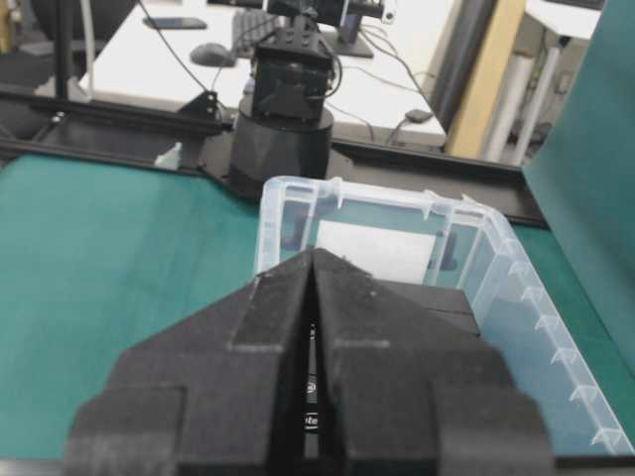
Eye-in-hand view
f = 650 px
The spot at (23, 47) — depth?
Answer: 1.343m
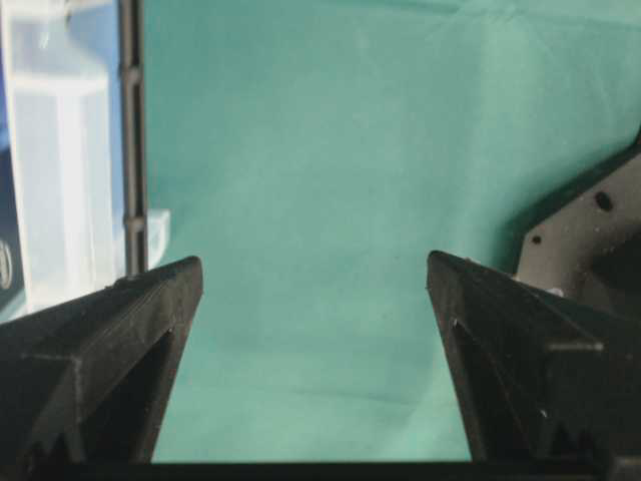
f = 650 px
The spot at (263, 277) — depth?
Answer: 0.394m
